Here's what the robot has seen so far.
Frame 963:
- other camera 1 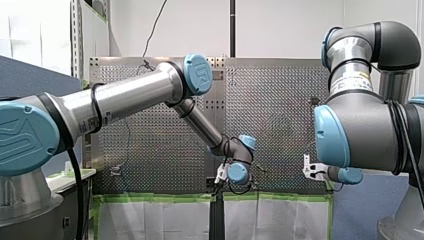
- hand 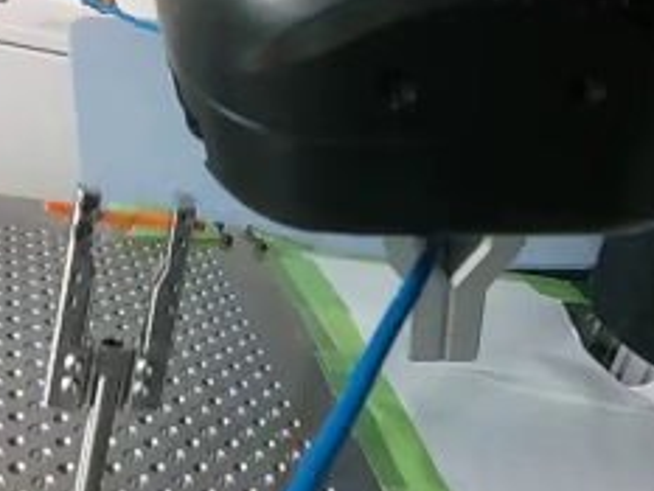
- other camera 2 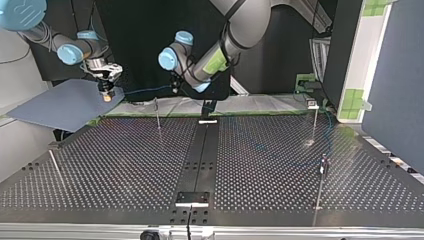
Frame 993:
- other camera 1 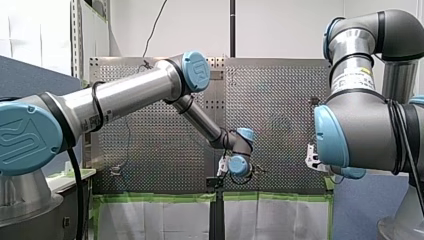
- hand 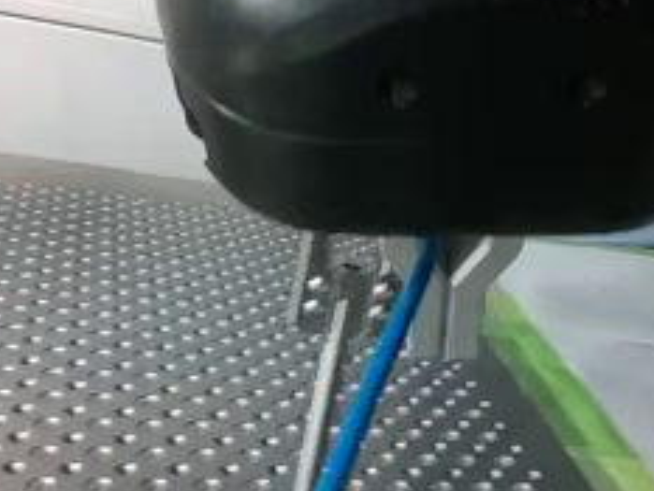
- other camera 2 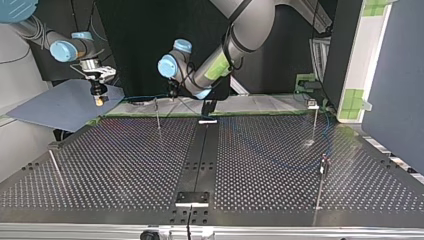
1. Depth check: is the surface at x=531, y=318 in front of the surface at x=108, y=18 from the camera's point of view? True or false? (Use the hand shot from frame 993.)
True
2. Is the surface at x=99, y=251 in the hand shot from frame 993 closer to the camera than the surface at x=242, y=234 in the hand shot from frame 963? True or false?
True
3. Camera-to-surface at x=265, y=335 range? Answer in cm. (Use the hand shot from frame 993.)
46.2cm
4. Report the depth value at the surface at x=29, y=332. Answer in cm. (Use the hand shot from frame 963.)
48.9cm
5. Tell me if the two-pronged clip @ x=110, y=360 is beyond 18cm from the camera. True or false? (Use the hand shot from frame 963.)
True
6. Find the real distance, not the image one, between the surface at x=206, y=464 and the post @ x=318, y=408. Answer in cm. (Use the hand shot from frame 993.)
10.9cm
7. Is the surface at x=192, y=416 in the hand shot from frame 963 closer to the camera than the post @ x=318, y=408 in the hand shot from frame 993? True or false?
False
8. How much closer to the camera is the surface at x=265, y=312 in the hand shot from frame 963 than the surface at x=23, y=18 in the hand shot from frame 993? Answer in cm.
45.9cm
